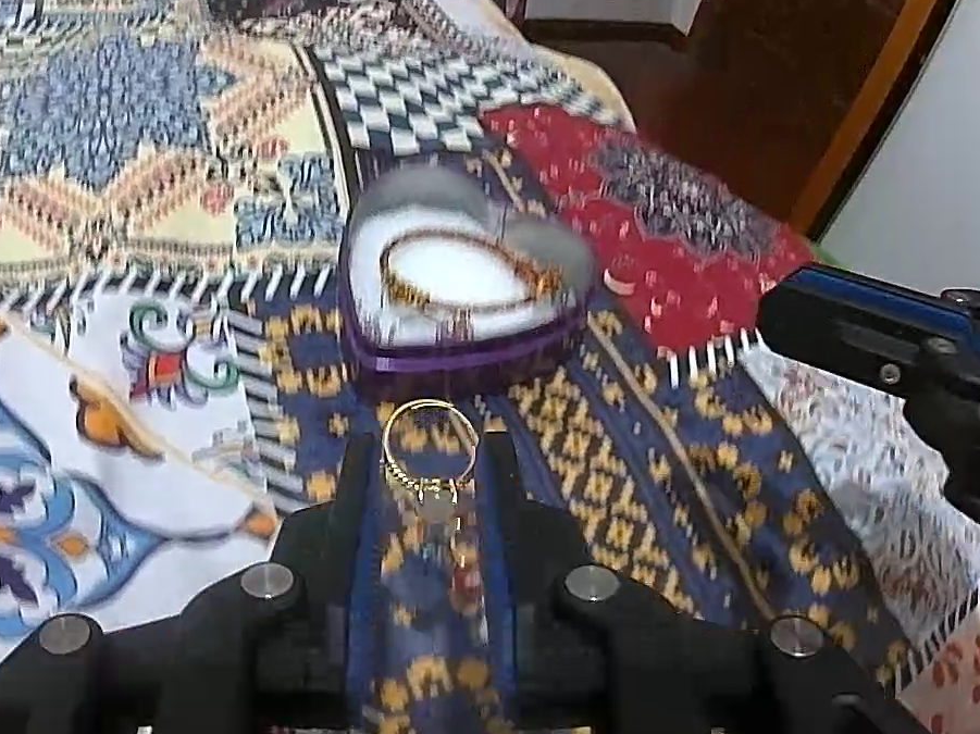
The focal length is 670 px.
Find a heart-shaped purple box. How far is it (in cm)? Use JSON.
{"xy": [422, 368], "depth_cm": 22.5}
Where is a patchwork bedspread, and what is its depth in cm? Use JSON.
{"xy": [24, 344], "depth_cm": 21.1}
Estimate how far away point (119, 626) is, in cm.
14.6
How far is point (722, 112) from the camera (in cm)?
193.8
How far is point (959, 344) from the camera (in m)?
0.11
